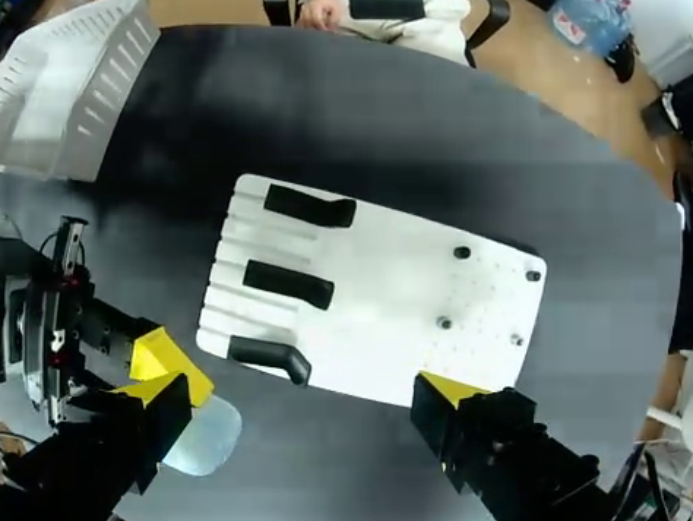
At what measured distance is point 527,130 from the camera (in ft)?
0.886

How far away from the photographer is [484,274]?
254mm

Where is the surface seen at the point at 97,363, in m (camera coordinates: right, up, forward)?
(-0.267, -0.112, 0.241)

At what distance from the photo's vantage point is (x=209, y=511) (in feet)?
0.790

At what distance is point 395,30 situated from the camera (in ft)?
1.650

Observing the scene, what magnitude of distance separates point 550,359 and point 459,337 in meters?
0.123

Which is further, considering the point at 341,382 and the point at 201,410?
the point at 341,382

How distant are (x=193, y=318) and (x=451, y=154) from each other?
0.278 metres

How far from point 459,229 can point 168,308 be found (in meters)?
0.273

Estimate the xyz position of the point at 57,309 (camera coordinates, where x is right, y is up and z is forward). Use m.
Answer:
(-0.138, -0.023, 0.099)

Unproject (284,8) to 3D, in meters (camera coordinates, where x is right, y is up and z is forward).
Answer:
(-0.112, 0.539, 0.486)

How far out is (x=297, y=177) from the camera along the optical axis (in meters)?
0.259

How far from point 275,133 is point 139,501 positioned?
46.7 cm

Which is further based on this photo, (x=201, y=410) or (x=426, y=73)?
(x=426, y=73)

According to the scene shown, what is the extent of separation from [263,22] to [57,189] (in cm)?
122.7

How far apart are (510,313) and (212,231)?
0.916 ft

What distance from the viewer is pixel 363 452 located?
0.251 meters

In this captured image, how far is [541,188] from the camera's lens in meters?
0.268

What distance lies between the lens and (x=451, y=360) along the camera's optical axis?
25.0 cm

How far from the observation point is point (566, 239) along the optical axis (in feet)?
0.877

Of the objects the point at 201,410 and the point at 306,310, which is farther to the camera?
the point at 306,310
